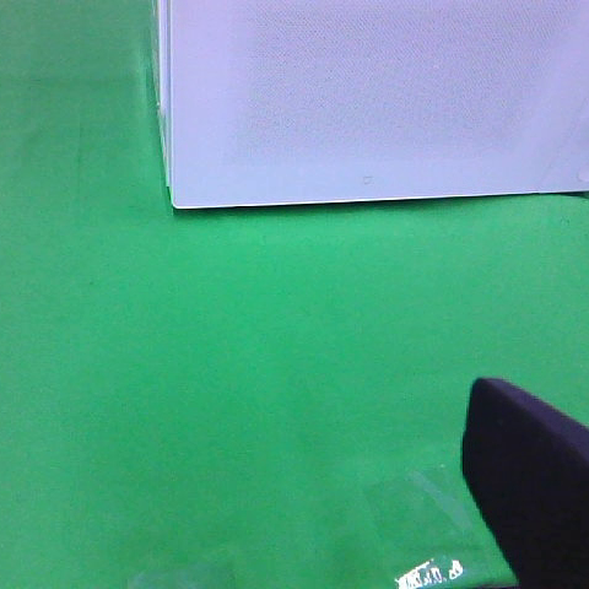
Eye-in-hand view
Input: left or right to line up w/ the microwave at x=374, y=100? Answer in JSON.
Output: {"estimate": "right"}
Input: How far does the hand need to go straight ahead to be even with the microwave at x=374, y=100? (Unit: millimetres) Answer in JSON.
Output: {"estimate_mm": 398}
